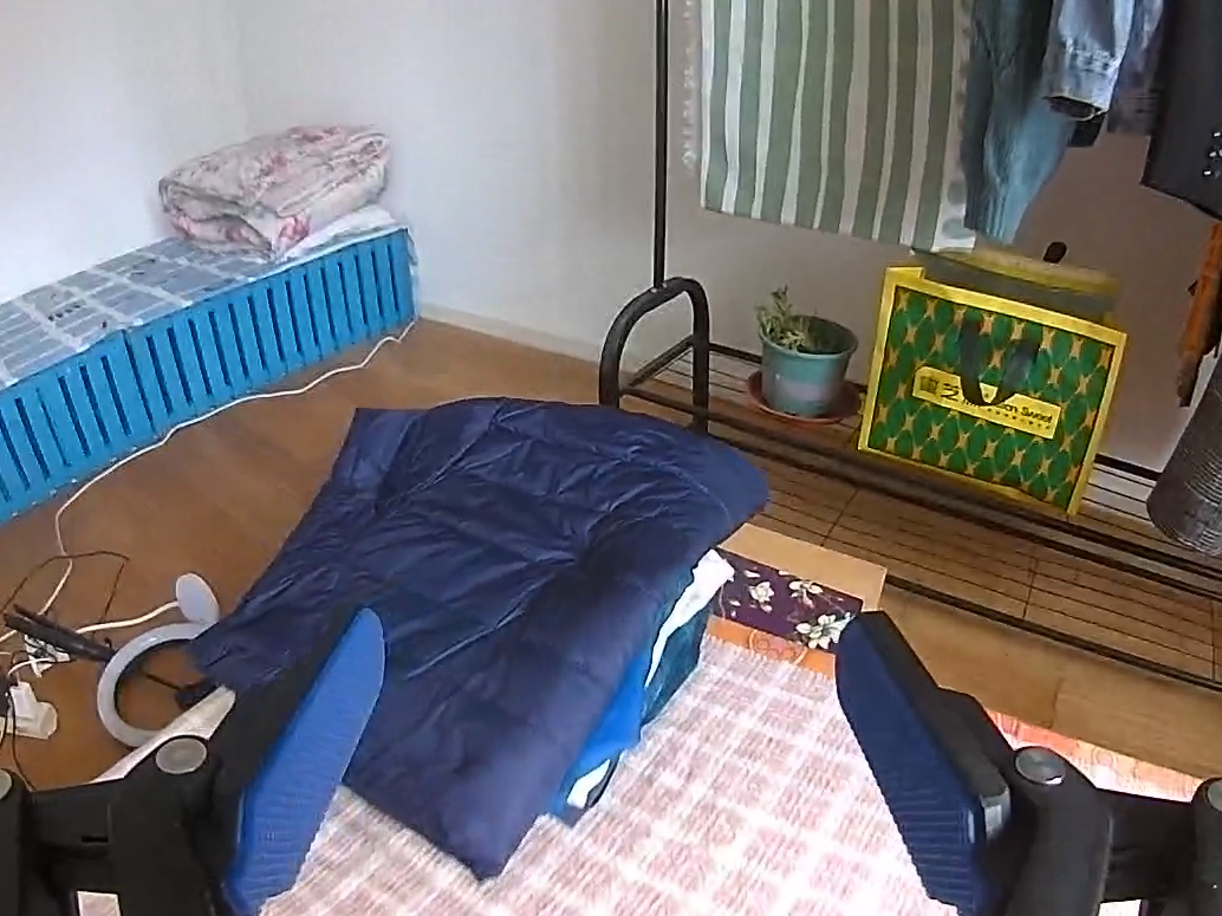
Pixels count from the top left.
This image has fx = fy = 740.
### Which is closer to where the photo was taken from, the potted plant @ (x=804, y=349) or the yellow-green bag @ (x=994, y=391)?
yellow-green bag

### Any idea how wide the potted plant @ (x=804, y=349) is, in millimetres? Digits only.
132

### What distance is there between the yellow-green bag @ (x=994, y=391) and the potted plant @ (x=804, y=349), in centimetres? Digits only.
31.1

